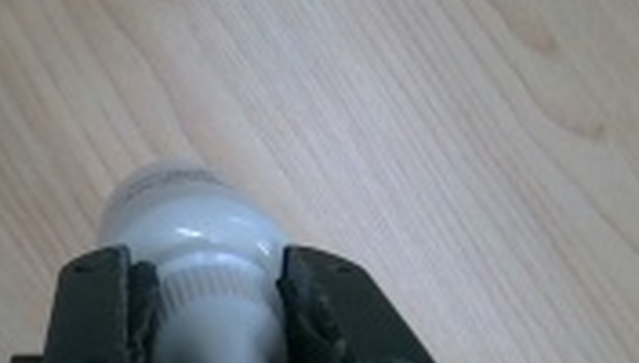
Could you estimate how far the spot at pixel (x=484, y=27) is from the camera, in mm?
I'd estimate 278 mm.
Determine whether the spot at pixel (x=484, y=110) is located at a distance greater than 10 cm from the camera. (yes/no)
yes
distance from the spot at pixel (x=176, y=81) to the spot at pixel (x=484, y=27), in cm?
Roughly 10.1 cm in a straight line.
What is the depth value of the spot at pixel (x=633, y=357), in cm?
Approximately 29.8 cm.
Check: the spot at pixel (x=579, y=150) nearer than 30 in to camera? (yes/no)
yes
